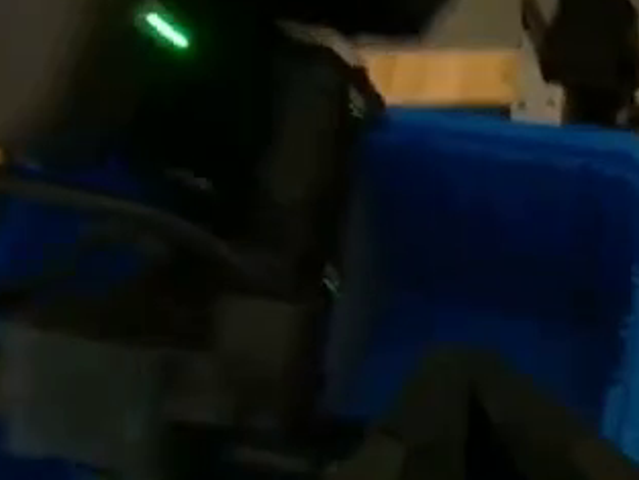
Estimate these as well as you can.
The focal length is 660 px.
(1) What's the camera depth reading for pixel column 33, row 105 in inches? Answer in JSON.
Solution: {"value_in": 6.5}
(2) What's the camera depth reading for pixel column 521, row 356 in inches? Answer in JSON.
Solution: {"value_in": 19.3}
(3) What's the camera depth reading for pixel column 74, row 90 in inches? Answer in JSON.
Solution: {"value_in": 6.5}
